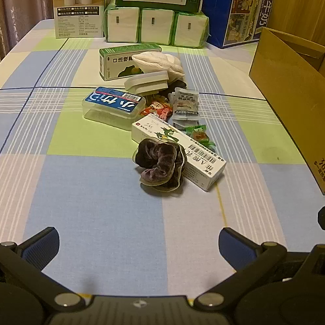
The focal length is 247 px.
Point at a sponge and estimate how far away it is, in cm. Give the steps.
Pixel: (147, 83)
Endpoints: (125, 87), (169, 80)
Apparent span = sqrt((169 - 125)**2 + (87 - 80)**2) = 45 px
True span ~ 7.1 cm
Distance from the camera = focal length * true span / apparent span = 247 * 7.1 / 45 = 39.0 cm
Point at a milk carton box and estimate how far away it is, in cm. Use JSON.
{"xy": [241, 11], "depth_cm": 52.4}
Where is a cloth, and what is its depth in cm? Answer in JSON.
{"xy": [159, 61], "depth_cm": 36.5}
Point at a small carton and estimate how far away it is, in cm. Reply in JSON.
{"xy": [120, 57], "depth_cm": 40.7}
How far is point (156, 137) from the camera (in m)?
0.305
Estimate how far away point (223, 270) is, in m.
0.225
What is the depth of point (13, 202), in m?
0.259
